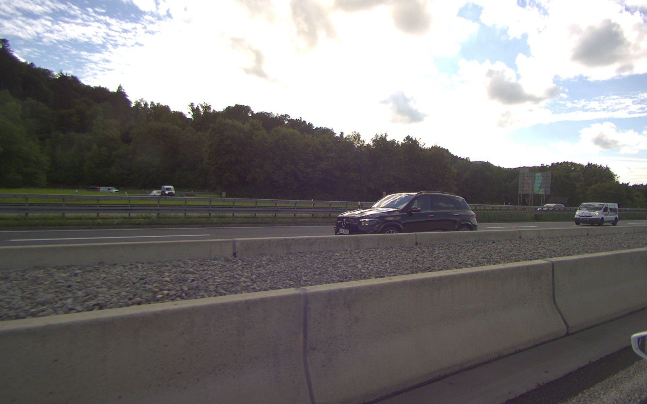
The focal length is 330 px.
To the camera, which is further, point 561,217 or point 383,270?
point 561,217

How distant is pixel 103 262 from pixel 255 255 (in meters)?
1.77

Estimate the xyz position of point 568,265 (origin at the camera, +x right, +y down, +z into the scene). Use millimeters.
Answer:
(3279, 795, 4486)

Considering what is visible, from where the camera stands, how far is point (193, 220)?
702 inches

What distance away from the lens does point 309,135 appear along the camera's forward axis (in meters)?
56.1

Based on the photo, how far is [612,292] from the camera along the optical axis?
196 inches

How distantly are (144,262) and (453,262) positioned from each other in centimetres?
406

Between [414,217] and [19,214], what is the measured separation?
1661 centimetres

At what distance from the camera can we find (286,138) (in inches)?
2104

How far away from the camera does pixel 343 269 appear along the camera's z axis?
4.00m

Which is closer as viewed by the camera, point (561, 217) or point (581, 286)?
point (581, 286)

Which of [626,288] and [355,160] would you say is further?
[355,160]

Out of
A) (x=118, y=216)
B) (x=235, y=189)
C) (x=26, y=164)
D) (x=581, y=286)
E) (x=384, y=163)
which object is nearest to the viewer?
(x=581, y=286)

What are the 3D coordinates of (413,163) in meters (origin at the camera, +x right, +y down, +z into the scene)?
(15.17, -6.89, 57.56)

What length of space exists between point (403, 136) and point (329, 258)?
60.3 metres

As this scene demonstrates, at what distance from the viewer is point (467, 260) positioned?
15.7ft

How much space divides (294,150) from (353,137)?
1076 cm

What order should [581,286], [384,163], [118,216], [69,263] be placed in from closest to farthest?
1. [69,263]
2. [581,286]
3. [118,216]
4. [384,163]

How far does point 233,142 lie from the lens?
5129 centimetres

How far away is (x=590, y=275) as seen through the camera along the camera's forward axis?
474 centimetres

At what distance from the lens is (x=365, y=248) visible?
5.55 metres

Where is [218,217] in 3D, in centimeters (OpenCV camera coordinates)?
(-598, 69, 1850)

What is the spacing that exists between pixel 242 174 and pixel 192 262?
52180 millimetres
